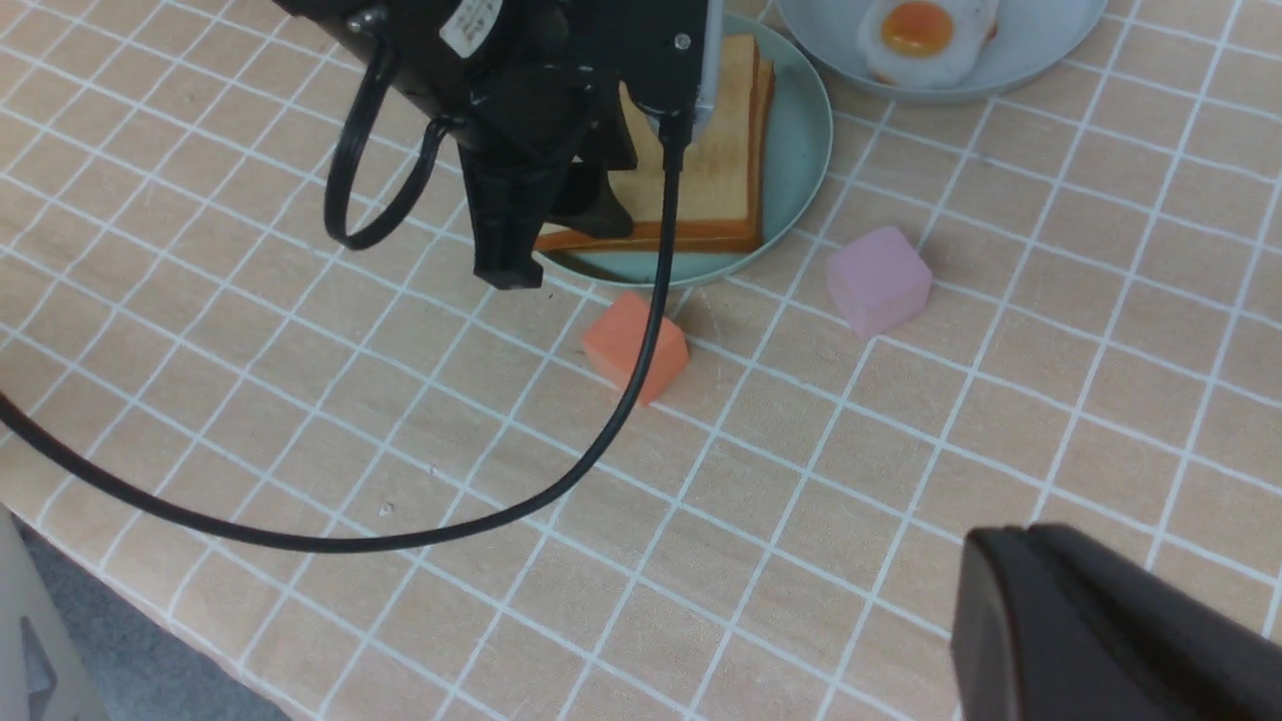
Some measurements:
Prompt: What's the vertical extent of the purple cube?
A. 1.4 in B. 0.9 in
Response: A

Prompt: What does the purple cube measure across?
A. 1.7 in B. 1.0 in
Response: A

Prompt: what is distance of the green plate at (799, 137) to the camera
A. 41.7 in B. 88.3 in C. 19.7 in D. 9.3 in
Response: C

